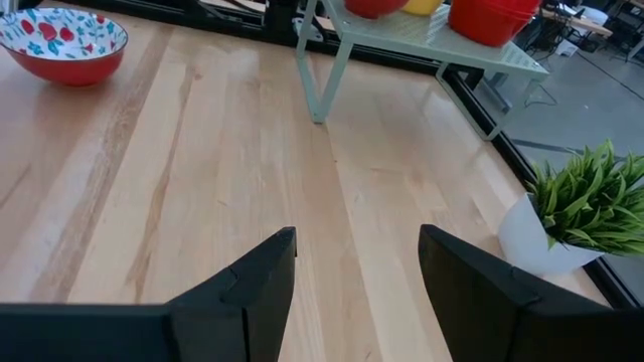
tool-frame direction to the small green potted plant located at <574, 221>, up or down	down
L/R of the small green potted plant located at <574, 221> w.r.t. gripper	right
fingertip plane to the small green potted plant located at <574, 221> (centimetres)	17
